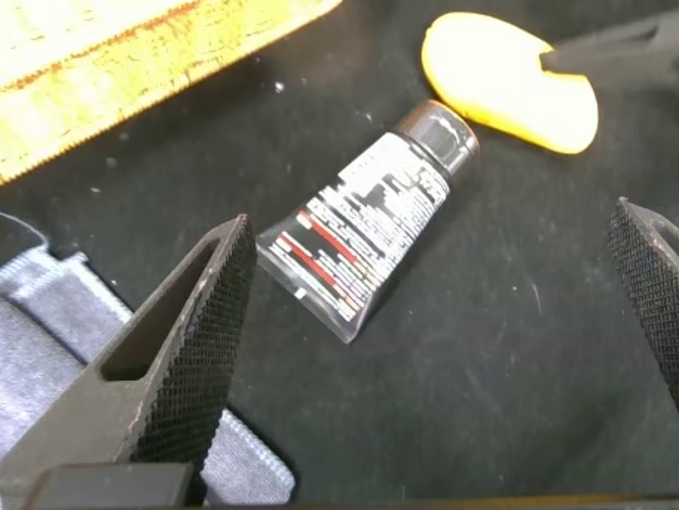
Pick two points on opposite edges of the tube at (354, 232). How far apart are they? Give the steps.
Actual size ≈ 13.2 cm
Edges: (296, 298), (460, 117)
Apparent size = √((460 − 296)² + (298 − 117)²) = 244 px
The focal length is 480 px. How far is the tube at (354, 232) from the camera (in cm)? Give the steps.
Depth = focal length × actual size / apparent size = 480 × 13.2 / 244 = 26.0 cm
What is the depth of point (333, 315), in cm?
25.4
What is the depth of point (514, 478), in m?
0.253
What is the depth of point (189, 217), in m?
0.256
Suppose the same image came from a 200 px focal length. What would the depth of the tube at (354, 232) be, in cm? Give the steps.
Depth = focal length × actual size / apparent size = 200 × 13.2 / 244 = 10.8 cm
